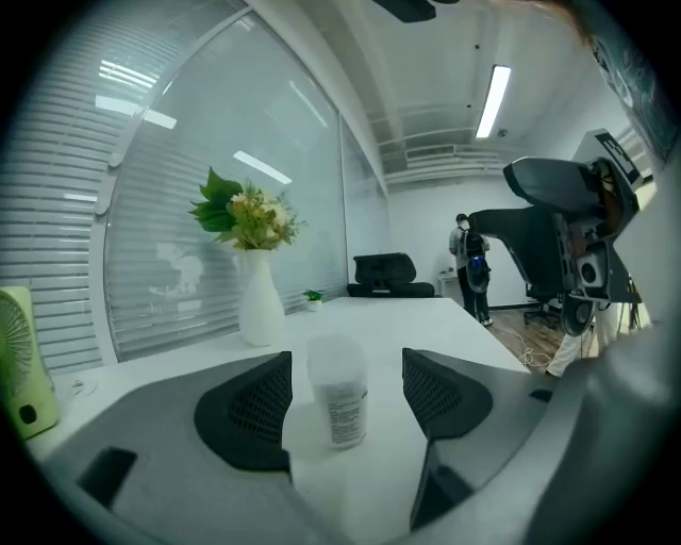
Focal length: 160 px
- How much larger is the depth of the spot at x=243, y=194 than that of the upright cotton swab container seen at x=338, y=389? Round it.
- 0.15 metres
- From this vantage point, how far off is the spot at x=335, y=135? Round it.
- 0.98 metres
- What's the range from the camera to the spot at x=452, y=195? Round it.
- 2.61 metres
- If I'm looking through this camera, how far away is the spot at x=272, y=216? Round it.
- 0.28 metres
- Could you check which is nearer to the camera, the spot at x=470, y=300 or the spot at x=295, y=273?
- The spot at x=295, y=273
